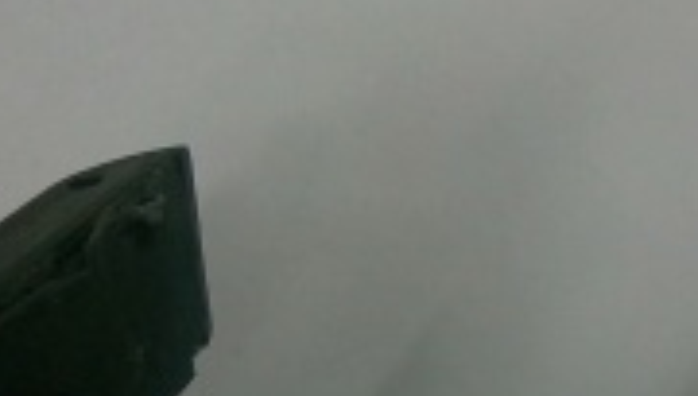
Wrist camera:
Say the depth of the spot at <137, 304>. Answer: 0.084 m
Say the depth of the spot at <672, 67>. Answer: 0.146 m
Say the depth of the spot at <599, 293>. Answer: 0.132 m
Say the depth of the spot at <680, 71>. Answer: 0.146 m
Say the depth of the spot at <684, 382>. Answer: 0.125 m
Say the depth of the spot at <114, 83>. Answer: 0.162 m
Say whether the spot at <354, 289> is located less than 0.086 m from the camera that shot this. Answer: No
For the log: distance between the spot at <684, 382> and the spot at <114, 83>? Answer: 0.111 m
